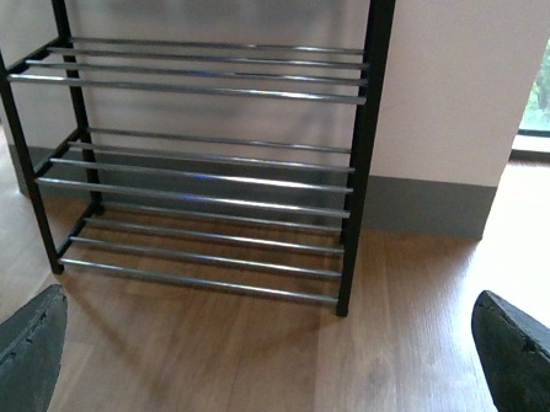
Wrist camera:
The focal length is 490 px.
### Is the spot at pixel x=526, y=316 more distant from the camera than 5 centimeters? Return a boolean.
True

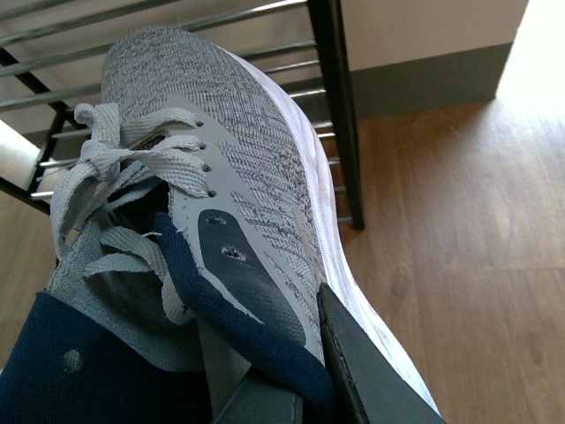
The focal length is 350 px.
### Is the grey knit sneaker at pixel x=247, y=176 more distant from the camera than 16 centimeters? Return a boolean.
False

